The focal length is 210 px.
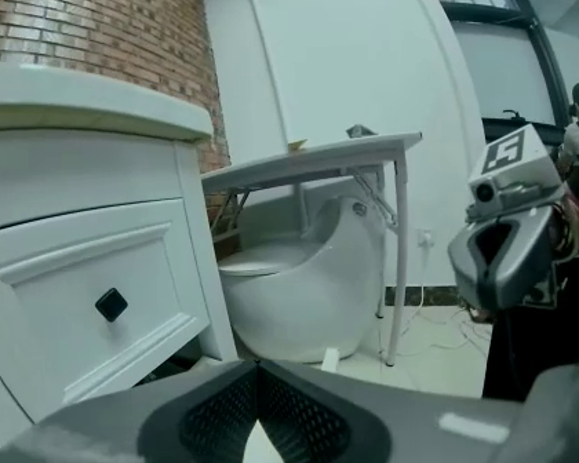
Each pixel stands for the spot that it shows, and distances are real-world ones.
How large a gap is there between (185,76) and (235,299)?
3.652 feet

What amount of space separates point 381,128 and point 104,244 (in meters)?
1.188

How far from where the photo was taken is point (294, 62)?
1.029m

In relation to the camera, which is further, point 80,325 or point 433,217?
point 433,217

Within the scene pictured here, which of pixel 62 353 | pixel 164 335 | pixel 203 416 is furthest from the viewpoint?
pixel 164 335

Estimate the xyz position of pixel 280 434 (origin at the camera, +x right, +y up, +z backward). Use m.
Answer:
(0.000, -0.096, -0.073)

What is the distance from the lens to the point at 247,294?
2.081 ft

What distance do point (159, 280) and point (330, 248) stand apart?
0.488 meters

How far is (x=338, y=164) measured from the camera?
58.0 centimetres

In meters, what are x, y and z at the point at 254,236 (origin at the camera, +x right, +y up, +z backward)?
(-0.199, -0.027, -1.178)

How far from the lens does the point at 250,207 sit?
1157 mm

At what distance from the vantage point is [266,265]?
63.9cm

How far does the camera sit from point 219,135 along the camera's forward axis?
1.124 meters

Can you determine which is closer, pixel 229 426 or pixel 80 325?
pixel 229 426

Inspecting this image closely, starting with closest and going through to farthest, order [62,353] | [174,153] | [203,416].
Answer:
[203,416], [62,353], [174,153]

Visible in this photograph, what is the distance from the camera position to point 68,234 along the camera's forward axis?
0.132 m

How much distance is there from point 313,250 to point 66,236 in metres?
0.594

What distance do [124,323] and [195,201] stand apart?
212 millimetres

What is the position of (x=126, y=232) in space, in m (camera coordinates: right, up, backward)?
(-0.189, 0.003, -0.197)

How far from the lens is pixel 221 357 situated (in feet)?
1.123

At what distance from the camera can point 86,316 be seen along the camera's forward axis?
0.138 meters

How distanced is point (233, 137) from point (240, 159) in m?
0.147

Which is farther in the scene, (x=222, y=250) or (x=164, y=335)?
(x=222, y=250)
